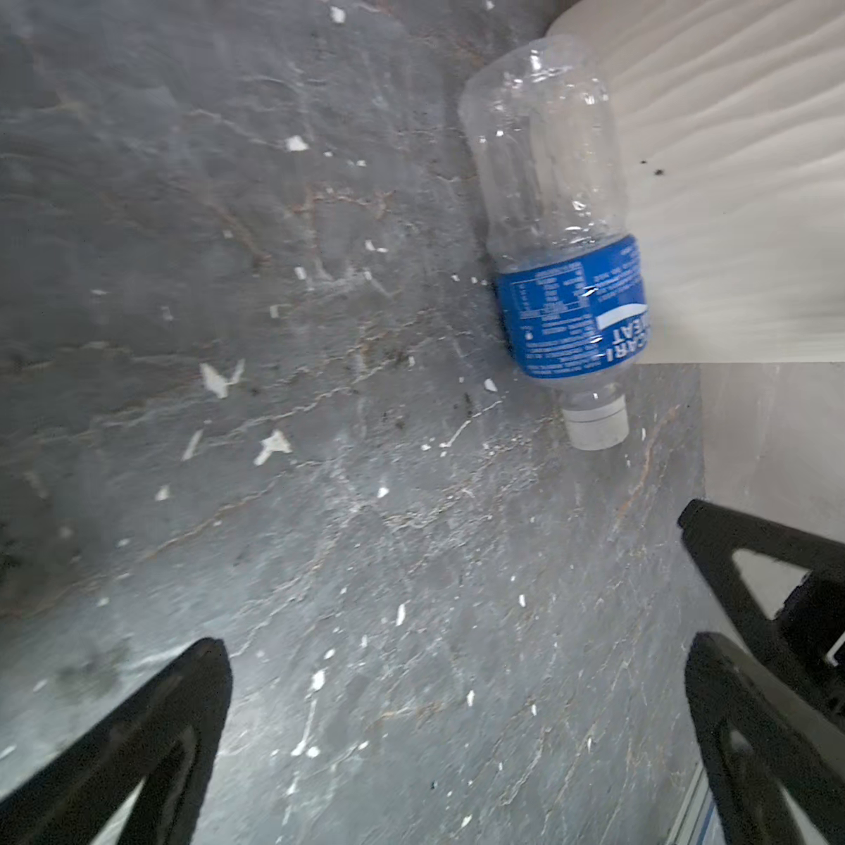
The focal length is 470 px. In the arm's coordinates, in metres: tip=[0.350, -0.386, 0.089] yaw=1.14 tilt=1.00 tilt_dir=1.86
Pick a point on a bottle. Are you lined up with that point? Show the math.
Bottle: at (553, 219)
Spot straight below the gripper: (268, 605)
Error right in the image ≈ 0.083 m
Error up in the image ≈ 0.128 m
Image right, in the arm's axes = (cos(yaw), sin(yaw)) = (cos(1.14), sin(1.14)) = (0.418, 0.909)
Image up, in the arm's axes = (-sin(yaw), cos(yaw)) = (-0.909, 0.418)
Move = error right * image right + error up * image up = 0.083 * (0.418, 0.909) + 0.128 * (-0.909, 0.418) = (-0.082, 0.129) m
Goal = tip + move = (0.350, -0.386) + (-0.082, 0.129) = (0.268, -0.257) m
Length of the move = sqrt((-0.082)^2 + 0.129^2) = 0.153 m
Lined up (within 0.02 m)? 0.153 >= 0.02, so no
